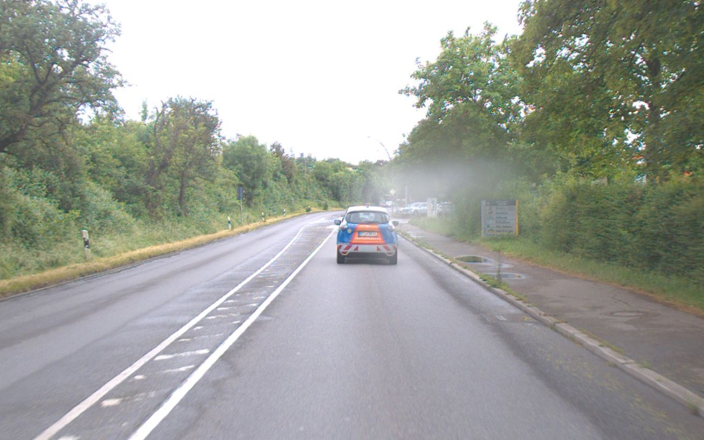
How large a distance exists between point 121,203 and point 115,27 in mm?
18303

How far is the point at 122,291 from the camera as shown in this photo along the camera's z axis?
17682 mm

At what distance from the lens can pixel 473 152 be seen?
132 feet

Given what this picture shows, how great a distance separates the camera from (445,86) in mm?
42889

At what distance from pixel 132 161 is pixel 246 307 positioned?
128 feet

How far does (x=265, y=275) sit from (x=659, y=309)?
986 cm

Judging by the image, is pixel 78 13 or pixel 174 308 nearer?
pixel 174 308

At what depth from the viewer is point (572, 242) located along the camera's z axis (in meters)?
27.2

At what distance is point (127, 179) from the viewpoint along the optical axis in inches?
1855

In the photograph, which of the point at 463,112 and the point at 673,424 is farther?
the point at 463,112

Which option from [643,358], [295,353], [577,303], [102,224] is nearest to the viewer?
[643,358]

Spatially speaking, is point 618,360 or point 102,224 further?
point 102,224

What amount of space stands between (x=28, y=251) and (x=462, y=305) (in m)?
16.0

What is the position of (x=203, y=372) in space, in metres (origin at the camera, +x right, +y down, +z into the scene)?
(-1.35, 1.33, 8.41)

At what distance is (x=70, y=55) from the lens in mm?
26087

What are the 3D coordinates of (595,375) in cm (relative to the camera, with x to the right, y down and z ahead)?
(226, 137, 838)

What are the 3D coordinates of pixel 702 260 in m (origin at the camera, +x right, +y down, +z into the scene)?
(6.43, 0.71, 16.48)

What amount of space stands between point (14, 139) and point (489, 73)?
23.1 meters

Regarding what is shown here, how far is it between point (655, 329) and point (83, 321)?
25.0 ft

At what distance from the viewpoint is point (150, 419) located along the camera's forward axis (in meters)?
6.52

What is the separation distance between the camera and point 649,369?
8.42 meters

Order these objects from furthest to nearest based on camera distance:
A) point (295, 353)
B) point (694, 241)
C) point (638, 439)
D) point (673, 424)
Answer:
point (694, 241) → point (295, 353) → point (673, 424) → point (638, 439)

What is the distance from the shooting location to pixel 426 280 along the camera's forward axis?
62.9 ft
